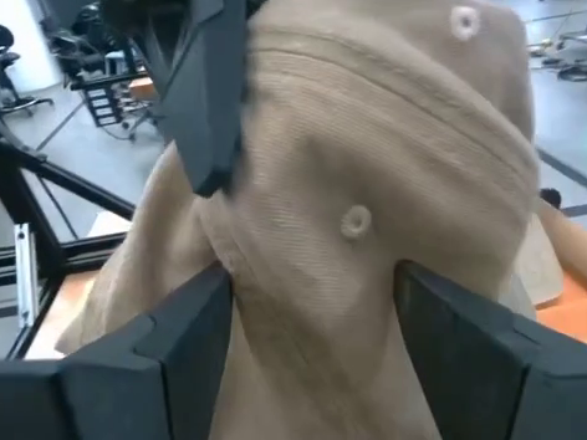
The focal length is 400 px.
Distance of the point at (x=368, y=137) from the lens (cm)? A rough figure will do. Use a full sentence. Looking through the camera, the point at (x=368, y=137) is about 9cm away.
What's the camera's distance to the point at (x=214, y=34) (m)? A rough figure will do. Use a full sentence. The estimated depth of the point at (x=214, y=34) from the camera is 0.10m.
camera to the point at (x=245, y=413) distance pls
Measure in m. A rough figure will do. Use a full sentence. The range from the camera to the point at (x=245, y=413) is 0.11m.
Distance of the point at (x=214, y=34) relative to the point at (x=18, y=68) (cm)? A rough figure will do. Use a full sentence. A straight line from the point at (x=18, y=68) to the point at (x=214, y=34) would be 539cm long.
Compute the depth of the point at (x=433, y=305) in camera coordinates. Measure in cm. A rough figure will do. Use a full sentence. From the lens, the point at (x=433, y=305) is about 8cm away.
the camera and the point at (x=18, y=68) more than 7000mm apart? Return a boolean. false
